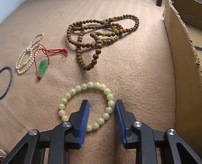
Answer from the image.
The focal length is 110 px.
Tell me: the surface at column 30, row 25 or the surface at column 195, row 44, which is nearer the camera?
the surface at column 195, row 44
Depth reading at the tan blanket-covered tabletop located at column 123, row 65 in centimetres?
about 14.3 cm
does the surface at column 166, row 127 sit further than 5 cm away from the lens
yes
What depth does the camera see the surface at column 57, row 50 at in centimetres?
about 16.7 cm
In the actual world, the surface at column 39, row 61 is how far from the tan blanket-covered tabletop located at column 123, row 65 in centimetres?
about 13.2 cm
Looking at this photo, is the surface at column 114, row 111 farther from the camera than the surface at column 39, row 61?
no
Distance of the surface at column 147, row 114 relative to the surface at column 57, row 50 in centimetres?
about 15.7 cm
what depth is the surface at column 147, row 114 at
Use centimetres.
about 11.3 cm
